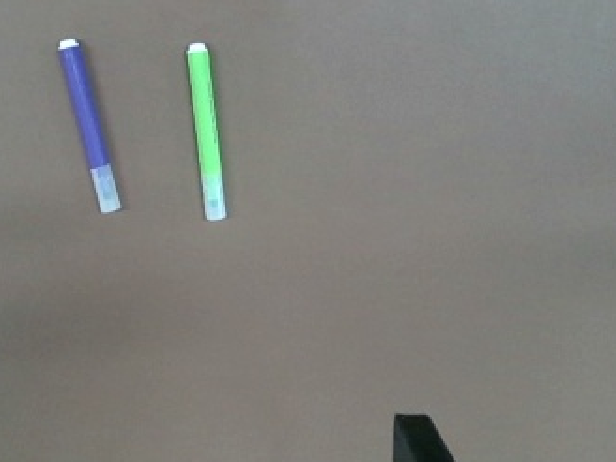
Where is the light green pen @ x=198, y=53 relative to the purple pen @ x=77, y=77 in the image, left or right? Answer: right
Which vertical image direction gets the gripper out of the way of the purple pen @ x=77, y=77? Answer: down
